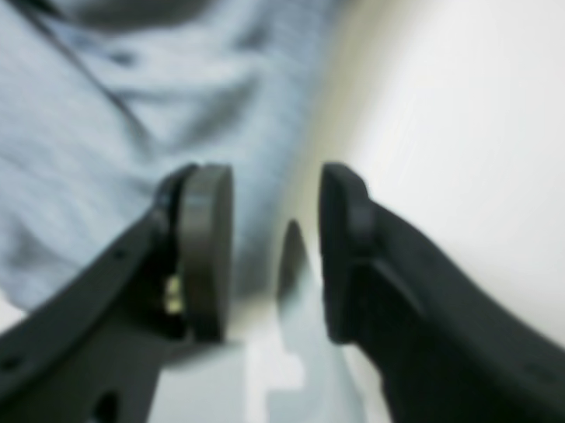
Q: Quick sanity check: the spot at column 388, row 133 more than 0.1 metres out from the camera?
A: yes
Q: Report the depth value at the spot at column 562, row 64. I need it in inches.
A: about 5.0 inches
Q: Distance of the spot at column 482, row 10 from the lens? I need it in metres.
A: about 0.133 metres
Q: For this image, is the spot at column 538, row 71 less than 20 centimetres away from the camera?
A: yes
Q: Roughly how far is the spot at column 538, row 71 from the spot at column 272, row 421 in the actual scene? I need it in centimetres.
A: about 15.0 centimetres
